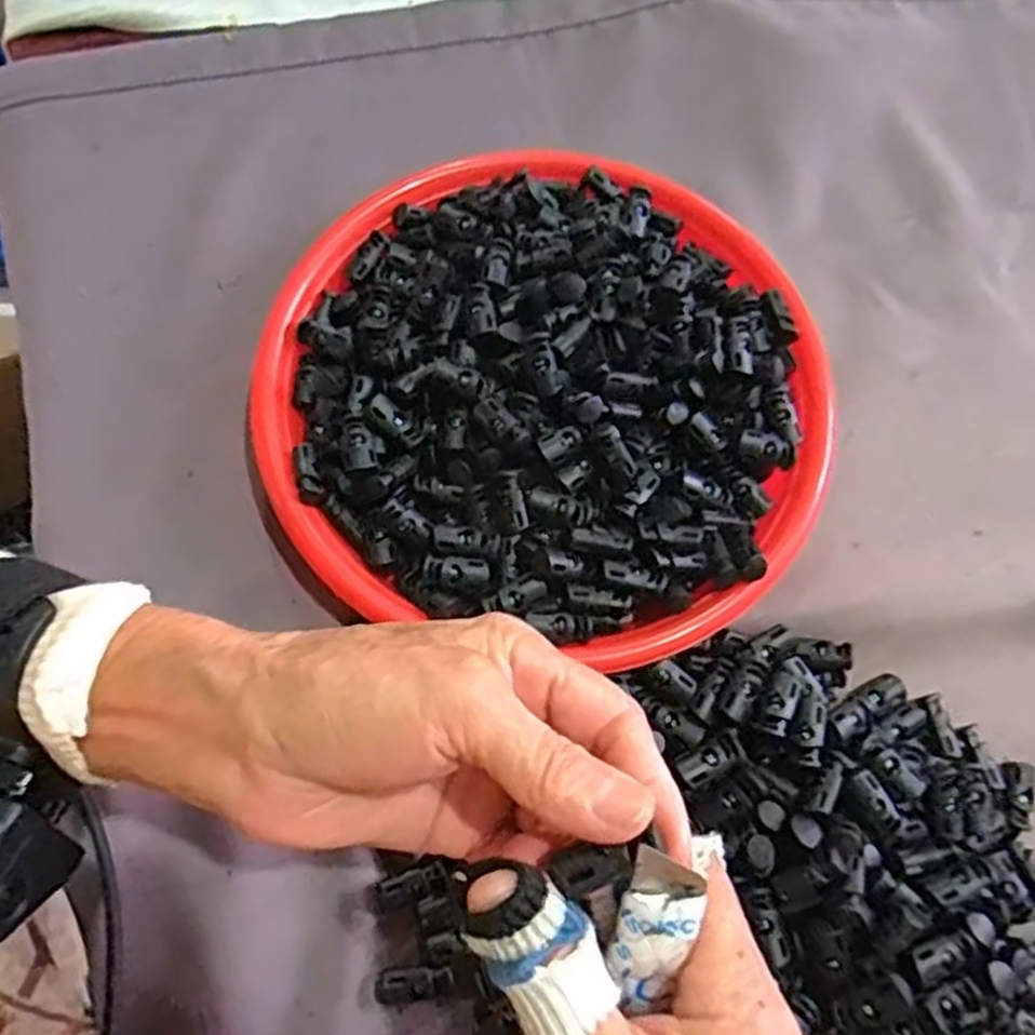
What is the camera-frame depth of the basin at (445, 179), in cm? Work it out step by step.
Edge pixels: (247, 408), (833, 408)
Actual size across the view ~ 27.0 cm
Size in the image = 833 - 247 = 586 px
Focal length ~ 810 px
Distance = focal length * actual size / size in the image = 810 * 27.0 / 586 = 37.3 cm
